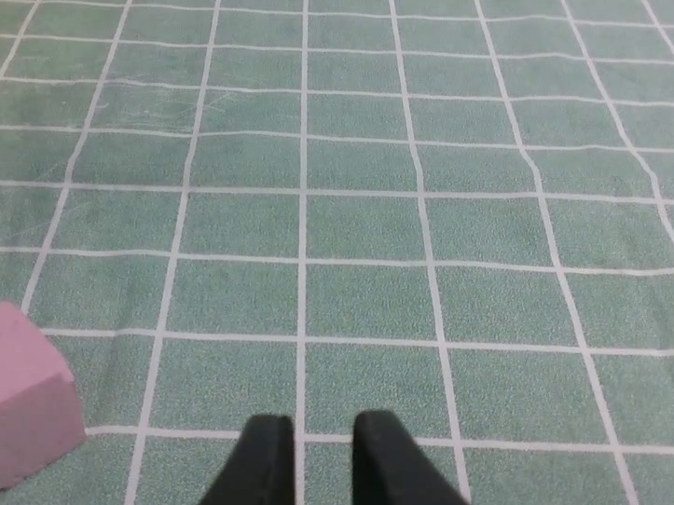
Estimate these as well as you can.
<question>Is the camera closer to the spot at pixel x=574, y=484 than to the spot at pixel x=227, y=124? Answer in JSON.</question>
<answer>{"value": true}</answer>
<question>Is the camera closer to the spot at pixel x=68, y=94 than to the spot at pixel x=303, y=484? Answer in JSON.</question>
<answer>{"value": false}</answer>
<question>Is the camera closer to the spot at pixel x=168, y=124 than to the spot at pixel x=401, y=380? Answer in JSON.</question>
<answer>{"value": false}</answer>
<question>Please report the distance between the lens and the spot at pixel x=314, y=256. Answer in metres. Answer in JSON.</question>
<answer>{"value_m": 0.304}</answer>
